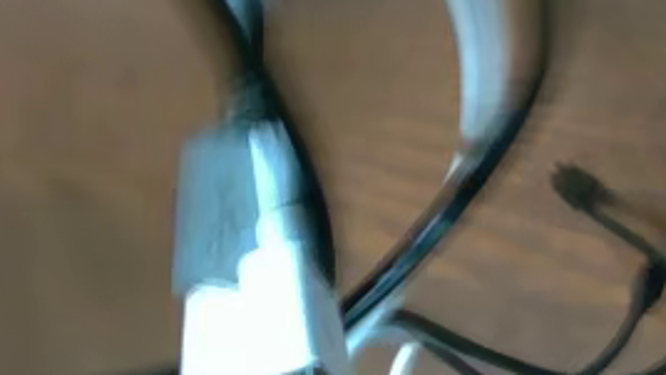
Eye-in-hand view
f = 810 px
[INFO] closest to lens, the surface at column 567, row 324 or the surface at column 140, row 309: The surface at column 567, row 324.
[INFO] 3D dist the surface at column 132, row 366 to the surface at column 1, row 152: 17.5 cm.
[INFO] greater camera distance (the surface at column 627, row 26, the surface at column 132, row 366): The surface at column 132, row 366.
[INFO] camera-to-surface at column 622, row 105 distance: 34.3 cm.
[INFO] the surface at column 411, row 112 camera depth: 39.2 cm.
